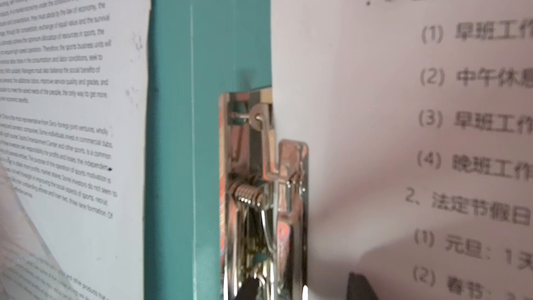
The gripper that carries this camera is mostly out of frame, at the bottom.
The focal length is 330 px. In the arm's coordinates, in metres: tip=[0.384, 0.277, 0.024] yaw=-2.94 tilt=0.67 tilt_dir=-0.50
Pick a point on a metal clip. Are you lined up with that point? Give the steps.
Metal clip: at (270, 221)
Where the gripper would land if lowered straight down: (306, 284)
Gap right in the picture ≈ -0.014 m
Gap up in the picture ≈ 0.015 m
Picture right, in the arm's axes = (cos(yaw), sin(yaw)) = (cos(-2.94), sin(-2.94)) = (-0.980, -0.200)
Picture up, in the arm's axes = (-sin(yaw), cos(yaw)) = (0.200, -0.980)
Move = gap right × picture right + gap up × picture up = -0.014 × (-0.980, -0.200) + 0.015 × (0.200, -0.980) = (0.017, -0.012) m
Target = tip + move = (0.384, 0.277) + (0.017, -0.012) = (0.401, 0.265) m
Length of the move = √(0.017² + (-0.012)²) = 0.021 m
Lined up (within 0.02 m)? 0.021 ≥ 0.02, so no
